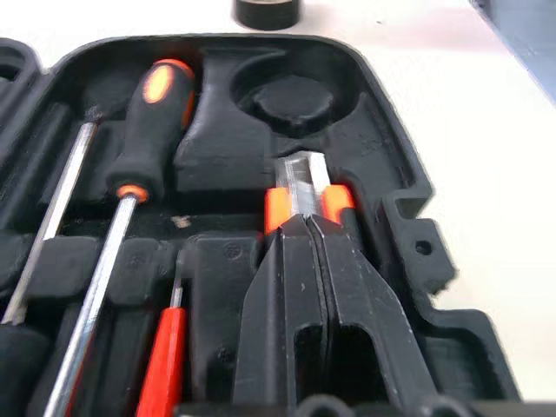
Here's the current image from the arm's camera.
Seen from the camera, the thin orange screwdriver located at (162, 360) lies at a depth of 80 mm.
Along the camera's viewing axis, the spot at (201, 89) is 159 mm out.
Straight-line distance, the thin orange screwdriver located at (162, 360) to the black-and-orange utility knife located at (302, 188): 68 mm.
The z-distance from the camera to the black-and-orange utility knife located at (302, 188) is 119 mm.
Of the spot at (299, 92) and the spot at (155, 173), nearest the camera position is the spot at (155, 173).
